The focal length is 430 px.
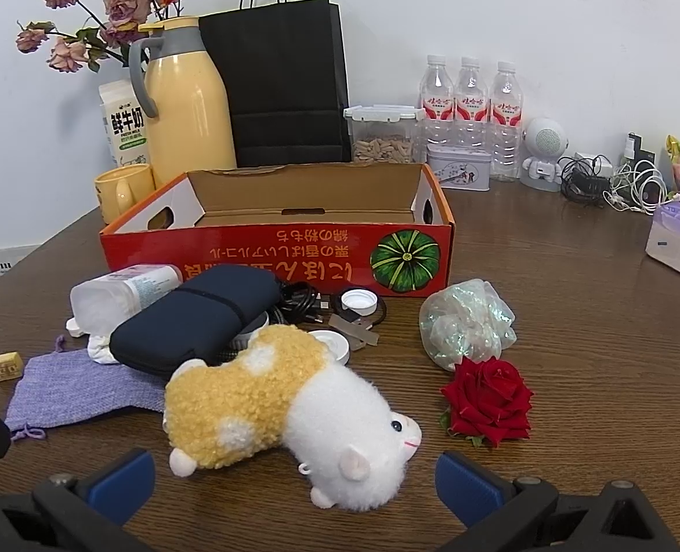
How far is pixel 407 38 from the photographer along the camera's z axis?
0.715 meters

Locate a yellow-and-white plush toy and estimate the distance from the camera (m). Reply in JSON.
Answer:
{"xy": [291, 400], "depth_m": 0.213}

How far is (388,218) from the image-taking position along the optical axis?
1.837ft

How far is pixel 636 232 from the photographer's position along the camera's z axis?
1.873 ft

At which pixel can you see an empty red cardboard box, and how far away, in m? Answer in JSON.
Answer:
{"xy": [273, 257], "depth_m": 0.376}

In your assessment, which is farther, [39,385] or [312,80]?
[312,80]

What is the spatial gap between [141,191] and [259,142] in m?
0.228

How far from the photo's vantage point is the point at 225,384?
8.41 inches

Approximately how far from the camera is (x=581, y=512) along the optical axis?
7.2cm

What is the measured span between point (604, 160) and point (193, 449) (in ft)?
2.687

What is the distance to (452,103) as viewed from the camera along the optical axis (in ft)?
2.352

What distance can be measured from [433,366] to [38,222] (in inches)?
47.15

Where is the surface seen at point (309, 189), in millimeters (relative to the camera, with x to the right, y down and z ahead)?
(-39, -118, 579)

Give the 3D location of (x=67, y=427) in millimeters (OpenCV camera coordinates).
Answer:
(-192, 101, 247)

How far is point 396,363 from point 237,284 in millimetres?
131

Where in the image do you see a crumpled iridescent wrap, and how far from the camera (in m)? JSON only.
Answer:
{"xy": [466, 323], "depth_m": 0.274}

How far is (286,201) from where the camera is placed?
59.1 cm

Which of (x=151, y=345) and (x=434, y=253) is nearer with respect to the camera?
(x=151, y=345)

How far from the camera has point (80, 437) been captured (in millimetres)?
239

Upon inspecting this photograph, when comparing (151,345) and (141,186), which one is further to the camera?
(141,186)
